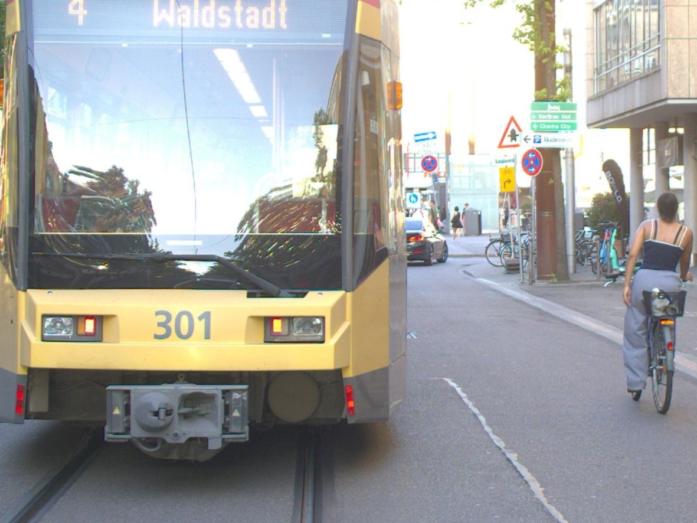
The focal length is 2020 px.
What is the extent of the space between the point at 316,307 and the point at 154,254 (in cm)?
92

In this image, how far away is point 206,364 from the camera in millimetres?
10657

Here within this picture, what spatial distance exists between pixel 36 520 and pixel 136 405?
769mm

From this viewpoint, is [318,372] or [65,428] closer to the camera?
[318,372]

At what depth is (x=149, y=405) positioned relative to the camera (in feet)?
33.9

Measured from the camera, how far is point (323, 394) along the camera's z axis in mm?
11313

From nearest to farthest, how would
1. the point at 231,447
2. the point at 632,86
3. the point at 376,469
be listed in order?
the point at 231,447 → the point at 376,469 → the point at 632,86

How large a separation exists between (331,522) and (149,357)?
4.23 feet

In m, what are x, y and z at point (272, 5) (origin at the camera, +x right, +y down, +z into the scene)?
(-0.43, -1.43, 11.41)

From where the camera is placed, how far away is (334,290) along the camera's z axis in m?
10.9

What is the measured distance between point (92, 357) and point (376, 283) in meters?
1.57

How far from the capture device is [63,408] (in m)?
11.8

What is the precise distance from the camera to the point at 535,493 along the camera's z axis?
11159 mm

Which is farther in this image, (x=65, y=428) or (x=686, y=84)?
(x=686, y=84)

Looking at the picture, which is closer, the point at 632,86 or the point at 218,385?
the point at 218,385

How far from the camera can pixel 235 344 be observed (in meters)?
10.7

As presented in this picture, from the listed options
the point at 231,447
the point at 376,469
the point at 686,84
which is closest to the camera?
the point at 231,447

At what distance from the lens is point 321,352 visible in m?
10.9

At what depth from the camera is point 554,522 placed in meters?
10.2

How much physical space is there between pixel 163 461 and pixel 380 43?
2611mm

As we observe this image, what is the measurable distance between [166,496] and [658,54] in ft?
137

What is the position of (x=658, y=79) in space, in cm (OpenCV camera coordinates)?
(764, -444, 4953)

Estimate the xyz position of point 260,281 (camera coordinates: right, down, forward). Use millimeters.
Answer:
(-471, 104, 10838)
